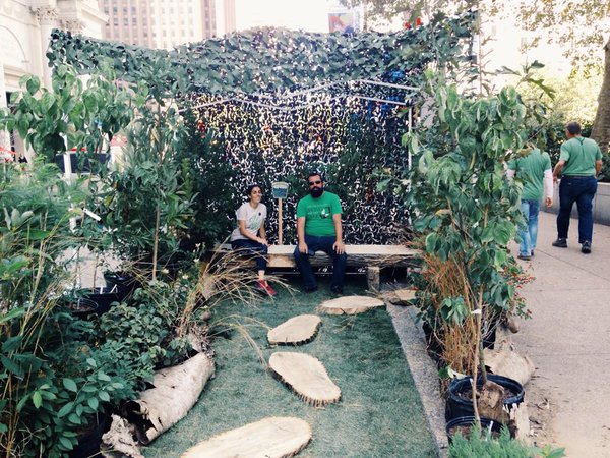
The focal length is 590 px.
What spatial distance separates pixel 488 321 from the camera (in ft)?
14.1

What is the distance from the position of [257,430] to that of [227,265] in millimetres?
3198

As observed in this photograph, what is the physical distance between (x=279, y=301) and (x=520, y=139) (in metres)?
3.80

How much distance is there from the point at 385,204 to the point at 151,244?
133 inches

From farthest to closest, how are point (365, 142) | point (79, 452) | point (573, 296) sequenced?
point (365, 142) > point (573, 296) > point (79, 452)

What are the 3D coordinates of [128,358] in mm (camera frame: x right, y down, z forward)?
(-1094, 804, 3680)

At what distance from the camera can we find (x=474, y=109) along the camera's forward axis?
3.06m

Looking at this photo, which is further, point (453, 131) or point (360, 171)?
point (360, 171)

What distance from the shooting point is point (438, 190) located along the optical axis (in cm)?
315

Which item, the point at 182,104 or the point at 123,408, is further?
the point at 182,104

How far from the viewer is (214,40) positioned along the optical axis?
23.4 ft

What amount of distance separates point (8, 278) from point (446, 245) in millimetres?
2190

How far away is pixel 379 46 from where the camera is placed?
7066mm

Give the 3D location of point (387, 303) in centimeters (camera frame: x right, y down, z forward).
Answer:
(86, 77, 615)

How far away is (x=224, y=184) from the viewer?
23.5ft

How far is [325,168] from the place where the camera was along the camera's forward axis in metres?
7.54

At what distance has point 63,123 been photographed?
408cm

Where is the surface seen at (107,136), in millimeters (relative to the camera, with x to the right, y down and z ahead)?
(-1655, -770, 4965)

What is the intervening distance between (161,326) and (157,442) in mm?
1014

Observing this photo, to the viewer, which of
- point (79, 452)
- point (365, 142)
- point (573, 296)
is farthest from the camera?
point (365, 142)

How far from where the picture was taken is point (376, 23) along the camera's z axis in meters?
26.8

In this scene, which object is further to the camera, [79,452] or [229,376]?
[229,376]

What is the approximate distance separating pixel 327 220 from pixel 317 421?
139 inches
